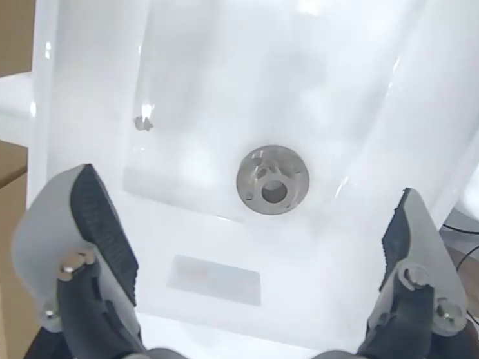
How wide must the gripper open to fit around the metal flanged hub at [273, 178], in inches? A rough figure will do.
Around 2in, I'd say.
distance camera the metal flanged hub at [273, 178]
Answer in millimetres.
Depth: 224mm.
